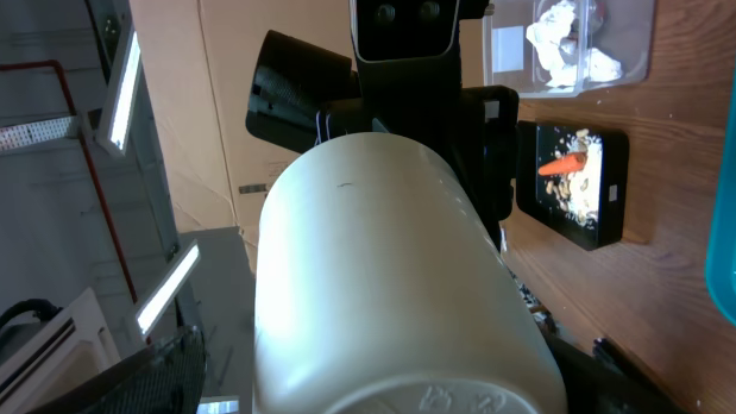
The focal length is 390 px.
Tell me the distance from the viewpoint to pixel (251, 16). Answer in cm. 71.0 cm
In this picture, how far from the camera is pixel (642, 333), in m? 0.557 m
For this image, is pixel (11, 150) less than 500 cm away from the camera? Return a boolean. true
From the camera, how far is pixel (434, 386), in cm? 5.6 cm
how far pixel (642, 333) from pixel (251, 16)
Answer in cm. 82.7 cm
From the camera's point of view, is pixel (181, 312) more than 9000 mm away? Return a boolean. false
